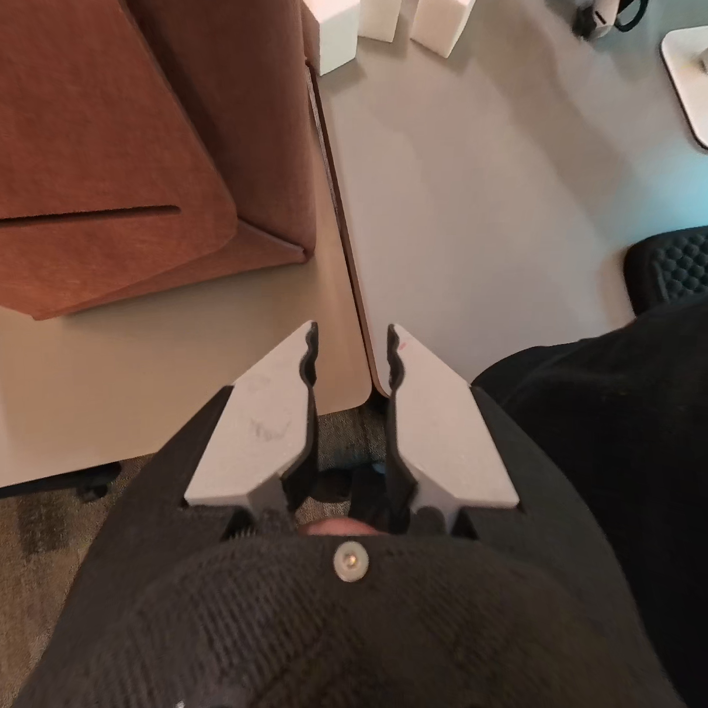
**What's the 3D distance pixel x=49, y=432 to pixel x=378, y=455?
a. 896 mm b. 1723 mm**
a.

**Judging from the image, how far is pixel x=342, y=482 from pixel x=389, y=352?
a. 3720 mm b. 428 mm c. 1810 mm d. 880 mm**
d.

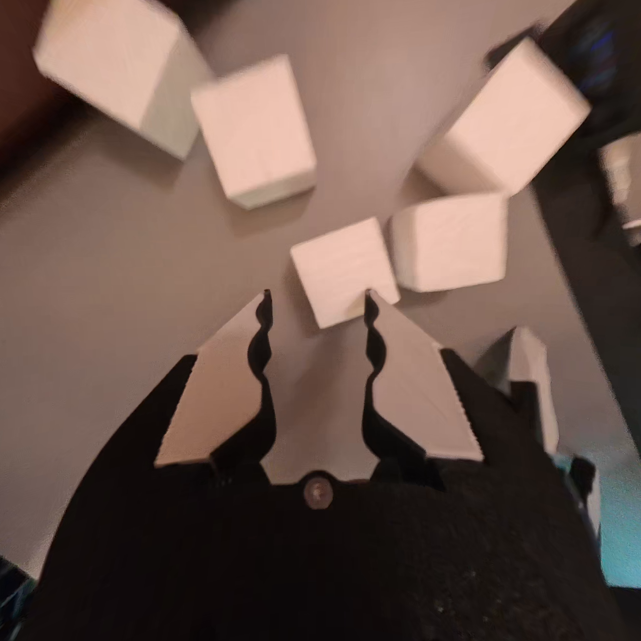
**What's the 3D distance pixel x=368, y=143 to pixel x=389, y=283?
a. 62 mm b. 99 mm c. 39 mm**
b.

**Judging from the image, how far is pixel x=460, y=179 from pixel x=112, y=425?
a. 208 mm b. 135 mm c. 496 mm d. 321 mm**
d.

